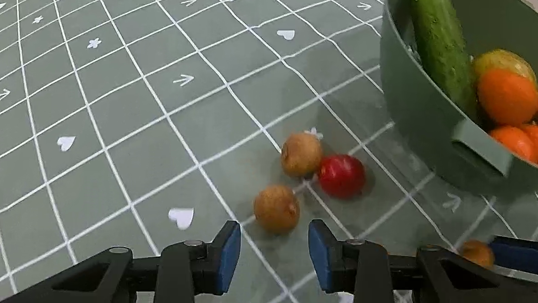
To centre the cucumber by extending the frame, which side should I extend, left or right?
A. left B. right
B
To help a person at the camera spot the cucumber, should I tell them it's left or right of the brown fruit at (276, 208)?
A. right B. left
A
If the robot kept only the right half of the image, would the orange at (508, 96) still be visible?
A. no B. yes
B
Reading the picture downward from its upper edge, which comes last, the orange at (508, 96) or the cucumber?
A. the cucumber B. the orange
B
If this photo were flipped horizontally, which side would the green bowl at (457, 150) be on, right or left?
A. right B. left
B
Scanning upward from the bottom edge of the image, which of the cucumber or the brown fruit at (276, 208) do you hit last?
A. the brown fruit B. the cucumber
B
